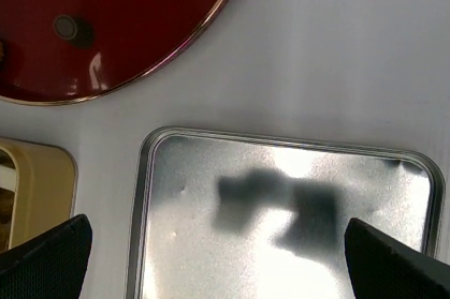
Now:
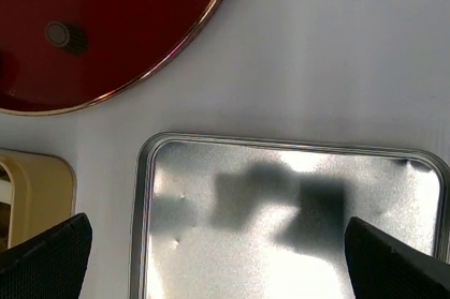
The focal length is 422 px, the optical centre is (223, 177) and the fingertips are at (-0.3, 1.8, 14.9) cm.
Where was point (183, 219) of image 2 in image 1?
[181, 211]
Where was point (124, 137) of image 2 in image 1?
[126, 130]
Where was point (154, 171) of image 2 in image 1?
[155, 164]
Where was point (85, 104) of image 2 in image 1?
[89, 96]
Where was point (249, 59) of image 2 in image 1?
[252, 58]
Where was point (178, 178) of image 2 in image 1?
[179, 171]
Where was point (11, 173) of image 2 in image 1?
[16, 160]
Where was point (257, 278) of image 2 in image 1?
[252, 270]
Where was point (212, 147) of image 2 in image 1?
[212, 142]
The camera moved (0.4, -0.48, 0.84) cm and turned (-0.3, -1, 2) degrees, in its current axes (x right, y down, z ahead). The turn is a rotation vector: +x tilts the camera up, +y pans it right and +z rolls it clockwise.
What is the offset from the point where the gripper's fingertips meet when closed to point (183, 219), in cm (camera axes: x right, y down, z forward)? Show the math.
In image 1: (181, 211)
Lens distortion: small
Without the rotation = (181, 211) rotated by (0.3, 1, -2) degrees = (190, 210)
Parallax in y = 210 - 219 = -9 px, too small to triangulate
Depth by eye ~ 27.4 cm
Right of the camera = (x - centre x) * depth / focal length = (183 - 223) * 27.4 / 422 = -2.6 cm
Down from the camera = (y - centre y) * depth / focal length = (219 - 177) * 27.4 / 422 = 2.7 cm
Offset = (right, down, depth) - fingertips = (-2.6, 2.7, 27.4) - (-0.3, 1.8, 14.9) = (-2.3, 0.9, 12.5) cm
Between the fingers? no
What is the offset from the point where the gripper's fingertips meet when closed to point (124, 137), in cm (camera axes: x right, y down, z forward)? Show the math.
In image 1: (126, 130)
Lens distortion: small
Without the rotation = (126, 130) rotated by (0.3, 1, -2) degrees = (132, 131)
Parallax in x = 132 - 124 = 8 px, too small to triangulate
Depth by eye ~ 28.6 cm
Right of the camera = (x - centre x) * depth / focal length = (124 - 223) * 28.6 / 422 = -6.7 cm
Down from the camera = (y - centre y) * depth / focal length = (137 - 177) * 28.6 / 422 = -2.7 cm
Offset = (right, down, depth) - fingertips = (-6.7, -2.7, 28.6) - (-0.3, 1.8, 14.9) = (-6.4, -4.5, 13.7) cm
Between the fingers? no
